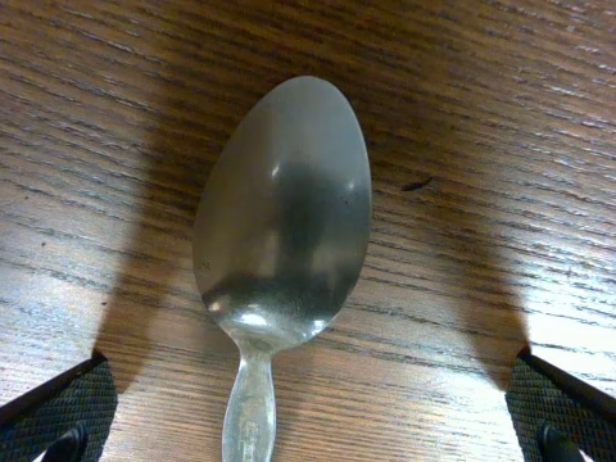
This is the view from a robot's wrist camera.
**In camera terms, does the TCP go up or down to point at the shiny spoon at <282, 216>? Tell me briefly.**
The answer is up.

**lateral offset of the shiny spoon at <282, 216> from the gripper fingers? Answer in cm. Tell me briefly.**
0.4 cm left or so.

